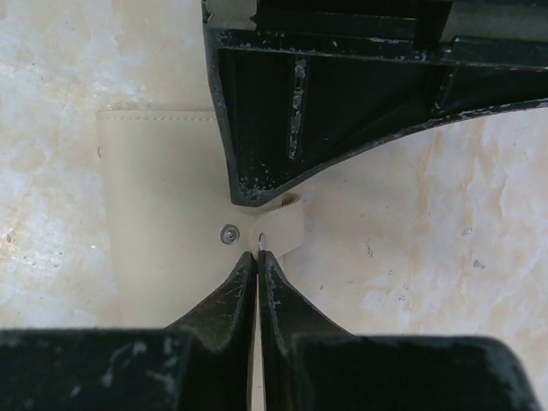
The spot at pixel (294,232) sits 18.1cm from the camera.
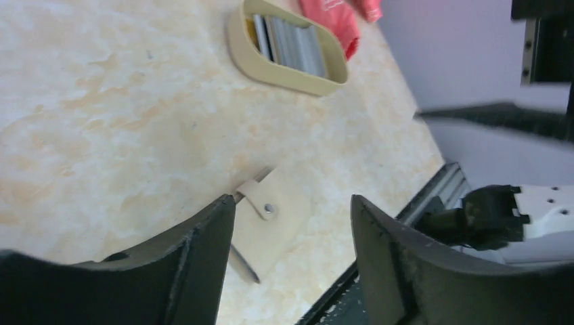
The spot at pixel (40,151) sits 20.8cm from the camera.
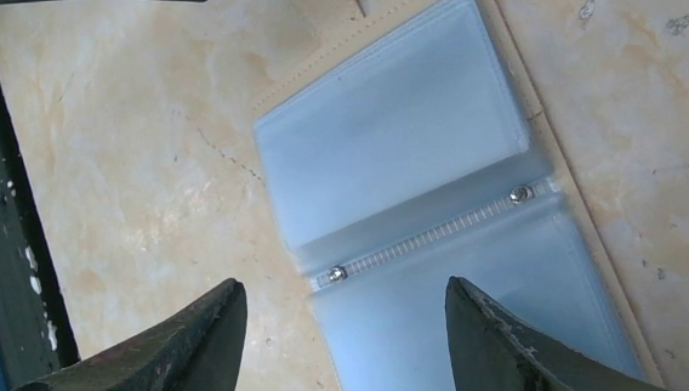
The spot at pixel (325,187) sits 19.0cm from the camera.
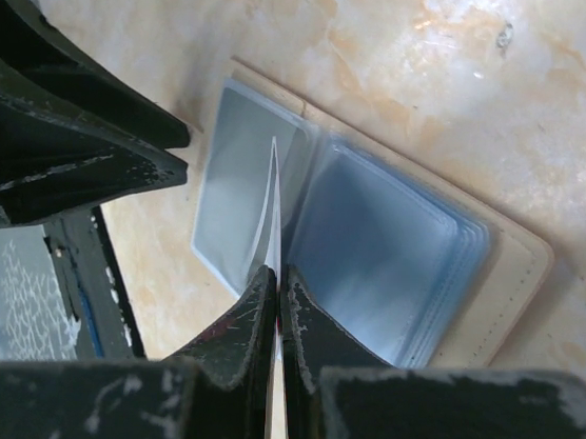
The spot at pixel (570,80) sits 11.1cm from the camera.
